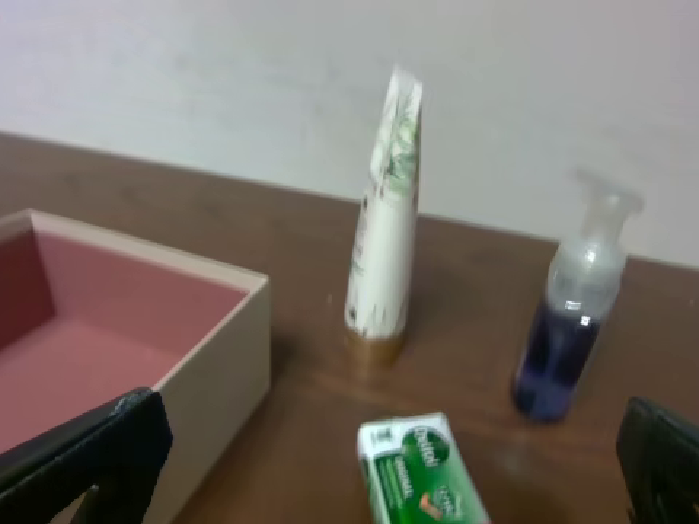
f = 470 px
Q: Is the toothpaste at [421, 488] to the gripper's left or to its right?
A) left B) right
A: B
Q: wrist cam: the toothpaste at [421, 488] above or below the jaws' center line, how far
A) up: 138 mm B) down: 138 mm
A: B
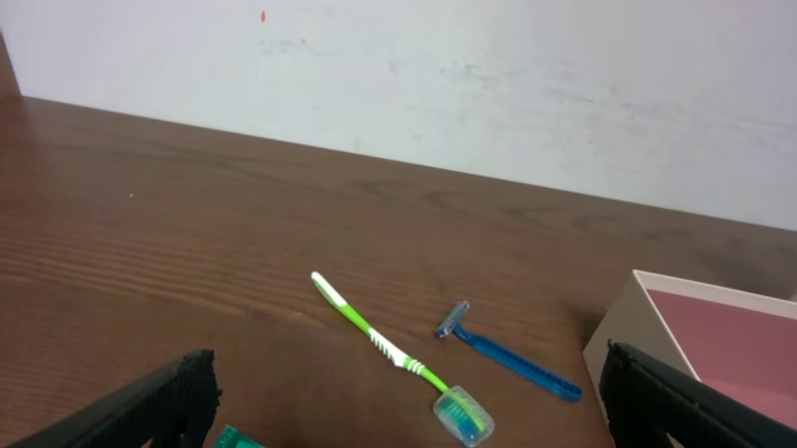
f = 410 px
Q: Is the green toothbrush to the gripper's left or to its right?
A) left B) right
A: B
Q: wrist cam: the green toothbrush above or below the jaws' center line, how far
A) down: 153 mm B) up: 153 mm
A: A
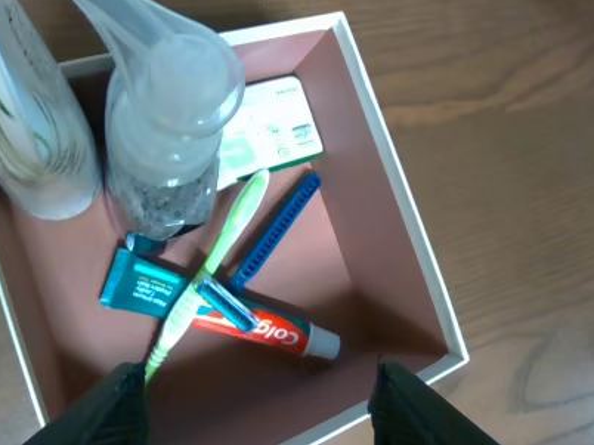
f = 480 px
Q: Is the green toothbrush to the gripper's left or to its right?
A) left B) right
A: A
